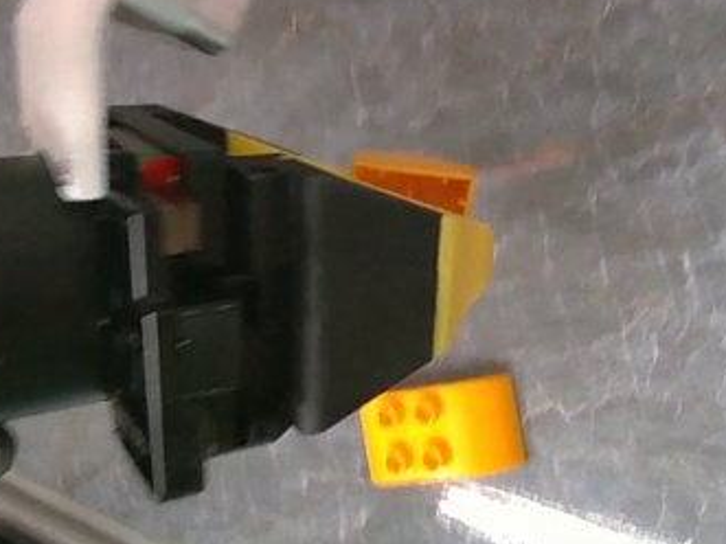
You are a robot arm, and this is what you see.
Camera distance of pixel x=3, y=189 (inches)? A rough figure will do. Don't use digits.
Seven inches.
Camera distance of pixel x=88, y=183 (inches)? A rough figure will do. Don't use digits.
Seven inches.
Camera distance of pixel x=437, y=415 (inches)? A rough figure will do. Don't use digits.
Twelve inches.
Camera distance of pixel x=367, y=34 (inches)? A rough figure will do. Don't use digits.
Thirteen inches.
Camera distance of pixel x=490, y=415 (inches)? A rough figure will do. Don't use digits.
Eleven inches.
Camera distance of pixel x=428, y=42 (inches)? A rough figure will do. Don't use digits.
Twelve inches.
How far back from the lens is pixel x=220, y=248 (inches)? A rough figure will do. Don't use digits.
Seven inches.
